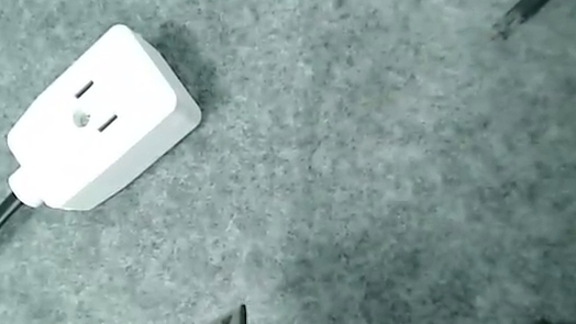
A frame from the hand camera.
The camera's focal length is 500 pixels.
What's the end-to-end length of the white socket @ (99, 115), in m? Approx. 0.048 meters
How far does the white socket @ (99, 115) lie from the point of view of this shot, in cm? Approx. 10.9 centimeters
